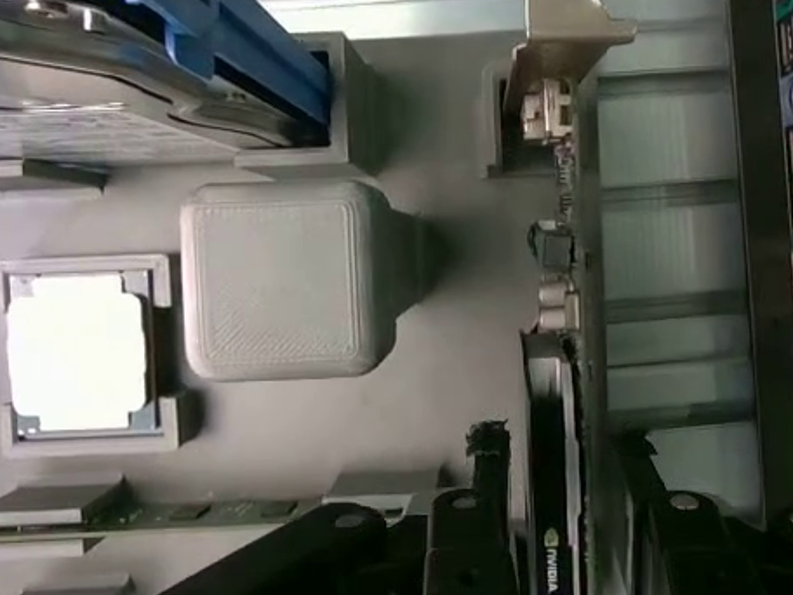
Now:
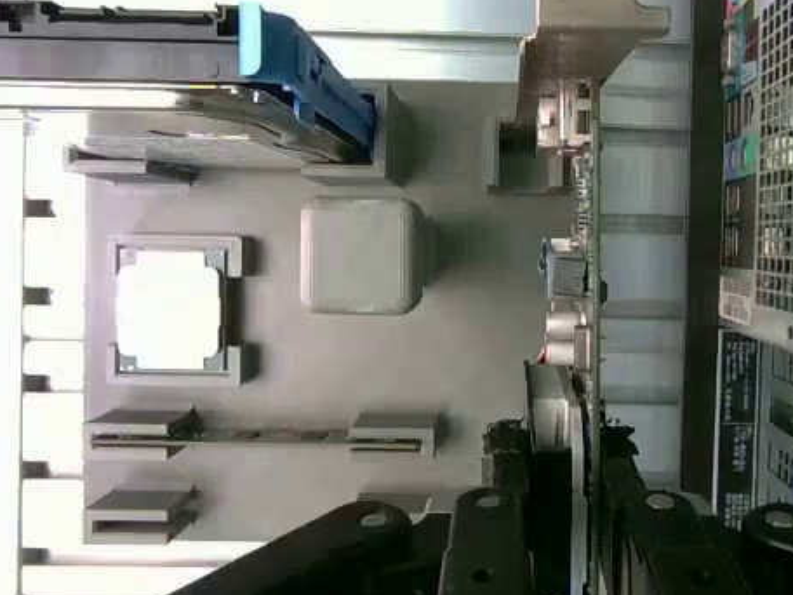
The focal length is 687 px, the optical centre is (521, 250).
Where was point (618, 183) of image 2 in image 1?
[640, 146]
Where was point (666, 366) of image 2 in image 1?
[730, 373]
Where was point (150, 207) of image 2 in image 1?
[50, 223]
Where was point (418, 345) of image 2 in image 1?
[406, 373]
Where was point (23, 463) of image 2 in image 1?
out of view
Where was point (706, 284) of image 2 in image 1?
[771, 263]
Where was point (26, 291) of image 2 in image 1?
out of view
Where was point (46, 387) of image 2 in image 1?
out of view
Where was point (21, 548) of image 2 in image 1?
out of view
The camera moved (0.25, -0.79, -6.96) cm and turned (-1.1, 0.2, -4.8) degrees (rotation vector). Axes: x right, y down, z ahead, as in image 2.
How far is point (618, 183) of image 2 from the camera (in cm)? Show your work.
Match in image 1: (640, 146)
Lens distortion: small
Corrected for the turn = (640, 146) rotated by (1.1, -0.2, 4.8) degrees = (647, 143)
Shift in y = 143 - 183 = -40 px
Pixels from centre = 143 - 250 = -107 px
Depth = (focal length * move down - pixels from centre * move ahead) / shift = (687 * (-0.79) - (-107) * (-6.96)) / (-40) = (-542.73 - 744.72) / (-40) = -1287.45 / (-40) = 32.2 cm
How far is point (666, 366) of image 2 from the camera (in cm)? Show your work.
Match in image 1: (730, 373)
Lens distortion: small
Corrected for the turn = (730, 373) rotated by (1.1, -0.2, 4.8) degrees = (716, 376)
Shift in x = 716 - 666 = 50 px
Pixels from centre = 716 - 521 = 195 px
Depth = (focal length * move right - pixels from centre * move ahead) / shift = (687 * 0.25 - 195 * (-6.96)) / 50 = (171.75 - (-1357.2)) / 50 = 1528.95 / 50 = 30.6 cm
